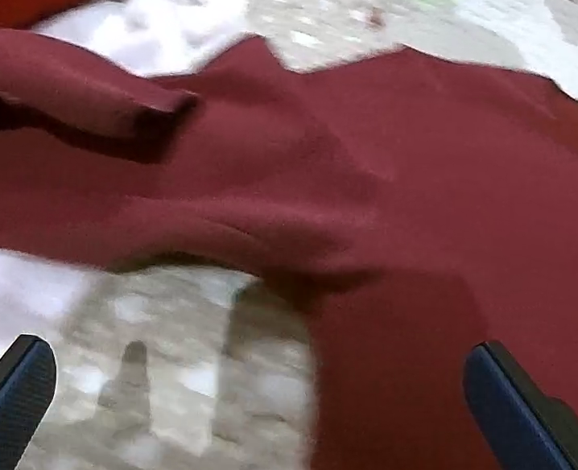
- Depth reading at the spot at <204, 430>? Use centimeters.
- I'd say 14.7 cm.
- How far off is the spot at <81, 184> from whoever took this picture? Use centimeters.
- The depth is 18.9 cm.
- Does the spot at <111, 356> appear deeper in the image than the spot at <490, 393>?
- yes
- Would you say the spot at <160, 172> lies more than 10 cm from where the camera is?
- yes
